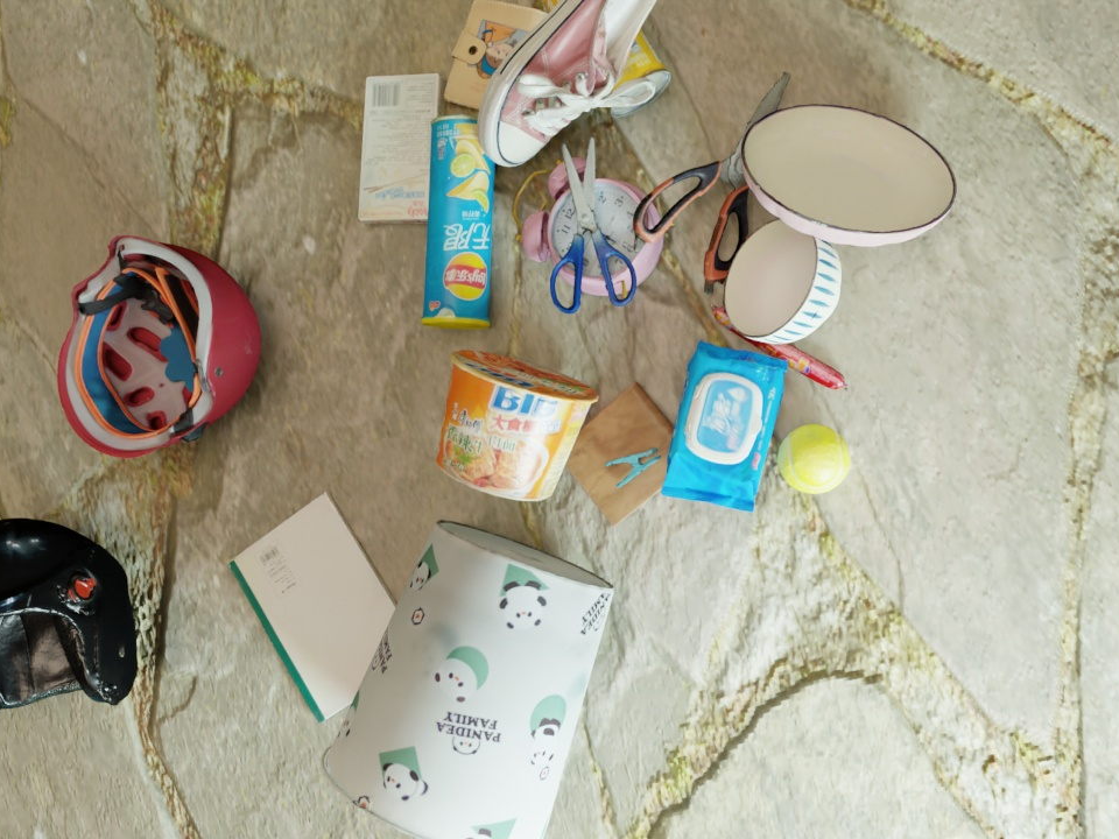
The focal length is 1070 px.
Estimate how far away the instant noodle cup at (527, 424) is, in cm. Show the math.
Opposite edges: (452, 352), (595, 402)
Physical span across the line of sight ≈ 14.9 cm
Span in pixels = √((595 − 452)² + (402 − 352)²) = 151 px
Depth = focal length × physical span ÷ span in pixels = 1070 × 14.9 ÷ 151 = 105.6 cm
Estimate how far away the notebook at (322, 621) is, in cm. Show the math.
Opposite edges: (255, 542), (351, 703)
Physical span across the line of sight ≈ 20.6 cm
Span in pixels = √((351 − 255)² + (703 − 542)²) = 187 px
Depth = focal length × physical span ÷ span in pixels = 1070 × 20.6 ÷ 187 = 117.9 cm
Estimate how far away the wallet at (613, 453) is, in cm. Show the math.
Opposite edges: (583, 489), (668, 419)
Physical span across the line of sight ≈ 11.1 cm
Span in pixels = √((668 − 583)² + (489 − 419)²) = 110 px
Depth = focal length × physical span ÷ span in pixels = 1070 × 11.1 ÷ 110 = 108.0 cm
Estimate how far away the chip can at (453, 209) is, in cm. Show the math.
Opposite edges: (464, 115), (453, 328)
Physical span across the line of sight ≈ 22.0 cm
Span in pixels = √((464 − 453)² + (328 − 115)²) = 213 px
Depth = focal length × physical span ÷ span in pixels = 1070 × 22.0 ÷ 213 = 110.5 cm
